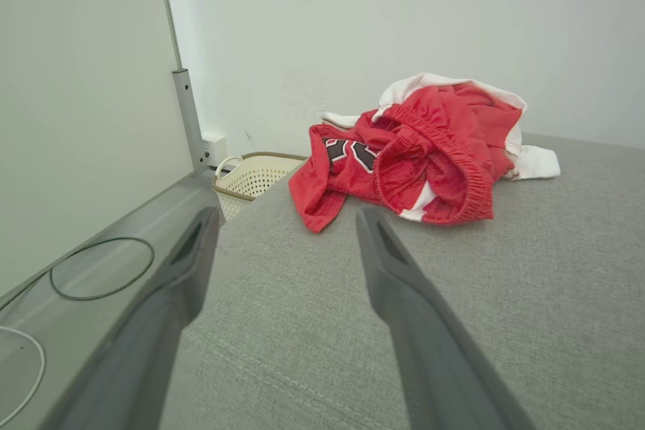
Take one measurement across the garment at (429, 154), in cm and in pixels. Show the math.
Physical span ≈ 19.1 cm
Edges: (307, 161), (505, 150)
Span in pixels = √((505 - 307)² + (161 - 150)²) = 198 px
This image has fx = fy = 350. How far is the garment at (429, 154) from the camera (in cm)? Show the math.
Distance = focal length × physical span / span in pixels = 350 × 19.1 / 198 = 33.8 cm
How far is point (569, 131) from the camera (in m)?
0.572
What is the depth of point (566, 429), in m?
0.161
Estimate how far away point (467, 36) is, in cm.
59.9
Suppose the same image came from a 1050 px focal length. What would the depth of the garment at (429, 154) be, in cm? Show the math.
Distance = focal length × physical span / span in pixels = 1050 × 19.1 / 198 = 101.3 cm
